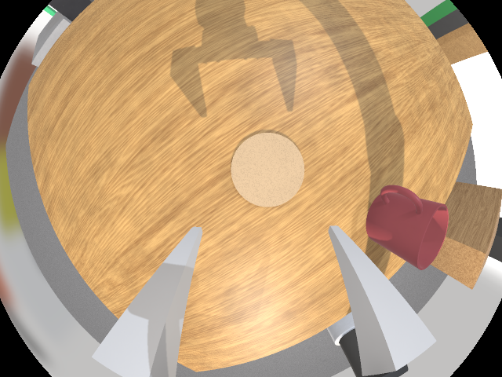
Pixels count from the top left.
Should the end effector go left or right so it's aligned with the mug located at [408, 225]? right
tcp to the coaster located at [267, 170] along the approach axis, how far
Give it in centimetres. 10.2
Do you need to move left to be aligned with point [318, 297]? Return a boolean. false
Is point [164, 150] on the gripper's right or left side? left
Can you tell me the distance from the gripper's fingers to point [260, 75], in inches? 7.8
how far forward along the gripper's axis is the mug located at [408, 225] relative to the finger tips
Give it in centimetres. 1.3
